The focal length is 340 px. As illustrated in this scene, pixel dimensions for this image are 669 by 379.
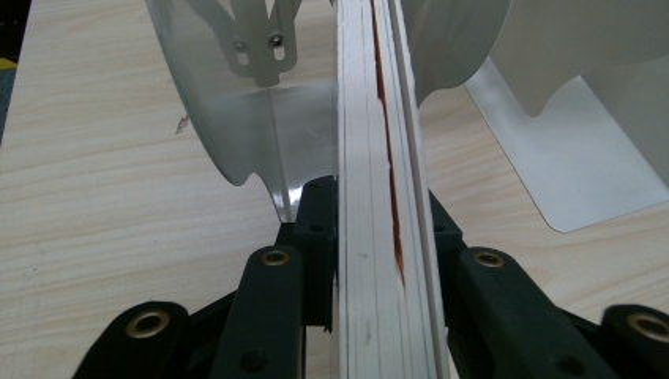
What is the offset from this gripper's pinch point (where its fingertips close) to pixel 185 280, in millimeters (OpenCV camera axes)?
(-89, 41, 68)

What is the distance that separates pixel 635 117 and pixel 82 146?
1.159ft

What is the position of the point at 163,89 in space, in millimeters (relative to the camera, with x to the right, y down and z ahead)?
(-119, -70, 237)

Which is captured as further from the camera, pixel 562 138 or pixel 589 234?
pixel 562 138

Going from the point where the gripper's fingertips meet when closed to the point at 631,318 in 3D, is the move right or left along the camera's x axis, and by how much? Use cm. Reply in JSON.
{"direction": "right", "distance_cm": 4.3}

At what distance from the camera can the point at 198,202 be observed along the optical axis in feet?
0.658

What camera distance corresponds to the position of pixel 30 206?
198 mm

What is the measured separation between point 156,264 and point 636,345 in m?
0.195

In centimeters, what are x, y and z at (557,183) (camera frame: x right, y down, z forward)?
(13.8, -0.4, 21.0)

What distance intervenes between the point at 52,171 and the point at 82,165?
1.7cm

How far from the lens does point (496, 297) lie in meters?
0.062

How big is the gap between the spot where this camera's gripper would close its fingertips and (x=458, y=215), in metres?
0.107

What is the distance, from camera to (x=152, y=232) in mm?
192

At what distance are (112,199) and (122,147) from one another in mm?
36

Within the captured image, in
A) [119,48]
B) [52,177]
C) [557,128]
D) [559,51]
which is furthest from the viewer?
[119,48]

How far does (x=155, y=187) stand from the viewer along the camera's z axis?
0.204 m

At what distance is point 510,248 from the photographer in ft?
0.630

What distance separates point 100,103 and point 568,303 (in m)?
0.311

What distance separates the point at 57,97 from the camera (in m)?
0.231

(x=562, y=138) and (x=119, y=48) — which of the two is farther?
(x=119, y=48)

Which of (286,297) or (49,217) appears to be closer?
(286,297)

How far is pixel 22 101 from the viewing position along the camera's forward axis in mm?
229

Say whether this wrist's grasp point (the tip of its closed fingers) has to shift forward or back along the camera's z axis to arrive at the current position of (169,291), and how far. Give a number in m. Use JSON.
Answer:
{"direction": "forward", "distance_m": 0.065}

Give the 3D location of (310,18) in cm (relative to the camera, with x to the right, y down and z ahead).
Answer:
(-1.9, -13.5, 26.9)

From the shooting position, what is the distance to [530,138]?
0.225m

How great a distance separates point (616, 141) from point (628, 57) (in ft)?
0.334

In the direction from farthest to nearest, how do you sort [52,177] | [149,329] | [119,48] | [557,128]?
1. [119,48]
2. [557,128]
3. [52,177]
4. [149,329]
